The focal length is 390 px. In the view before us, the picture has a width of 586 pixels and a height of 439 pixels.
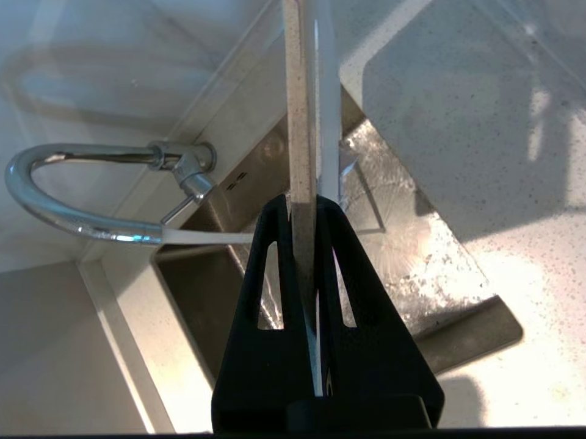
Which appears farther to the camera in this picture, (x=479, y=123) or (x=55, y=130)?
(x=55, y=130)

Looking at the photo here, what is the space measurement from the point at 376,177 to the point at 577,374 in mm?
445

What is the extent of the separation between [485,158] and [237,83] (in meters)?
0.421

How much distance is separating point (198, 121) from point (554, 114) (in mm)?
545

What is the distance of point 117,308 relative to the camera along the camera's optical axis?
0.959m

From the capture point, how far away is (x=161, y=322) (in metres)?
0.876

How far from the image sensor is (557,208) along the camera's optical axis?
1.481 ft

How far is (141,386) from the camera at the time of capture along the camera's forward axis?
883 mm

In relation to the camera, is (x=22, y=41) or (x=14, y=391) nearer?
(x=22, y=41)

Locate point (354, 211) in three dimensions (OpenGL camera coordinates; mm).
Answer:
(116, 15, -781)

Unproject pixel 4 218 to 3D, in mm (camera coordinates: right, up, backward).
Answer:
(-547, 2, -703)

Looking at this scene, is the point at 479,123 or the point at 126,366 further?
the point at 126,366

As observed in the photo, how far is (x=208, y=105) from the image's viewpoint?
0.713 metres

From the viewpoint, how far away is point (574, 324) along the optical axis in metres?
0.428

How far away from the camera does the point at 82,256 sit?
3.140ft

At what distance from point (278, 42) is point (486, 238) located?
0.430 meters

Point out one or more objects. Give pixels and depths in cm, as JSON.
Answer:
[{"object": "faucet", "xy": [55, 213], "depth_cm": 35.8}]

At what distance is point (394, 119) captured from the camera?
1.821 feet
